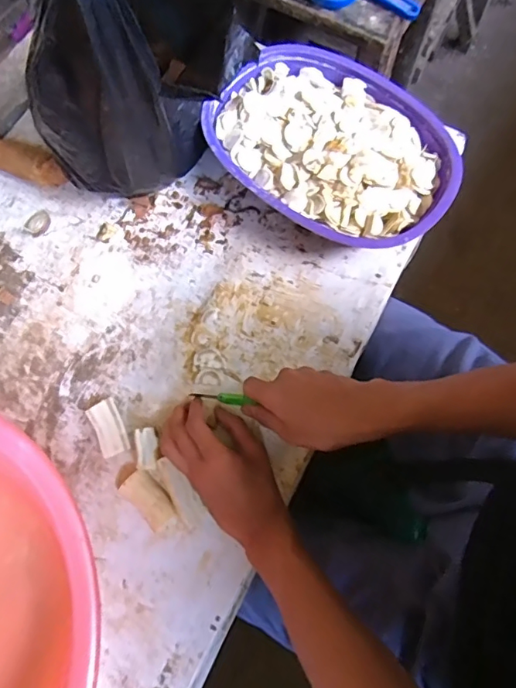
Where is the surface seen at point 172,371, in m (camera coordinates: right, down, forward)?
(-0.094, 0.027, 0.557)

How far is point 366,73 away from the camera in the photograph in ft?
1.876

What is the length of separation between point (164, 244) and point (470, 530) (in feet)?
1.465

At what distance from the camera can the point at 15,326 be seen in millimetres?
584

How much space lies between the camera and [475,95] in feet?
4.675

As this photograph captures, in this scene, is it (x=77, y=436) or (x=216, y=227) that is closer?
(x=77, y=436)

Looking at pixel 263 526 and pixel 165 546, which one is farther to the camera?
pixel 165 546

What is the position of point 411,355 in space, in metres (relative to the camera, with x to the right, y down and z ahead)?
(0.180, 0.011, 0.578)

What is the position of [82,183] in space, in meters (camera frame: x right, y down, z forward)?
(-0.197, -0.182, 0.546)

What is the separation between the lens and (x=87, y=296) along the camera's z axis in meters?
0.591

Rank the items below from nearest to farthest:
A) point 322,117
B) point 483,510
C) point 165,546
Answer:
point 483,510 → point 165,546 → point 322,117

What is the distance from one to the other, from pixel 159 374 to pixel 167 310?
0.253 ft

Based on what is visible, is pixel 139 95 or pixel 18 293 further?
pixel 18 293

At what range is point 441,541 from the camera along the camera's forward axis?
0.484 metres

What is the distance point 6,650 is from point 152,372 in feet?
0.926

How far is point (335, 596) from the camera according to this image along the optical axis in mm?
407

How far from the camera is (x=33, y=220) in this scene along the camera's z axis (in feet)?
1.991

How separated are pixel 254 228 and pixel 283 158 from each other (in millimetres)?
91

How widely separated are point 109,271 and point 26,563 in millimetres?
317

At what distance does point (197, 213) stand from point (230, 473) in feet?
1.045

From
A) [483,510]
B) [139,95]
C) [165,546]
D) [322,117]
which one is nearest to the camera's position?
[139,95]

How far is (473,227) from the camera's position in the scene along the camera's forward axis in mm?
1274

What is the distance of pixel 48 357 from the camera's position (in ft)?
1.876
